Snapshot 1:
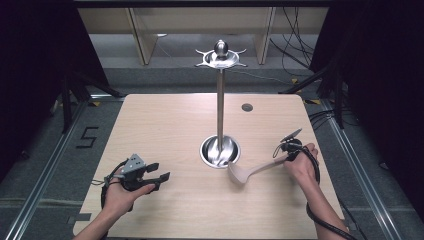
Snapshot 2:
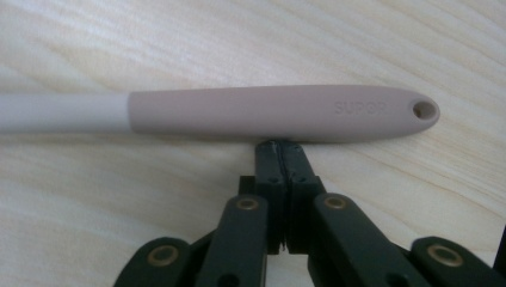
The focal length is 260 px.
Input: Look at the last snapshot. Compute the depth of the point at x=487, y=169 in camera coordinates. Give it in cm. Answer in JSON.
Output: {"answer_cm": 13.9}
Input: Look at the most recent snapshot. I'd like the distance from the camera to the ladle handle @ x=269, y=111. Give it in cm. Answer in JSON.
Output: {"answer_cm": 9.1}
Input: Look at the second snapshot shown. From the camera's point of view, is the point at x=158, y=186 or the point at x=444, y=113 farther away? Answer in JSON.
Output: {"answer": "point at x=444, y=113"}
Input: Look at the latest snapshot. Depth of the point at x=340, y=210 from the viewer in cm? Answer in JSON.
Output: {"answer_cm": 6.5}
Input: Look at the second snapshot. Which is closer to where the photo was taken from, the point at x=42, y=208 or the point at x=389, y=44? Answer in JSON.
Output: {"answer": "point at x=42, y=208"}
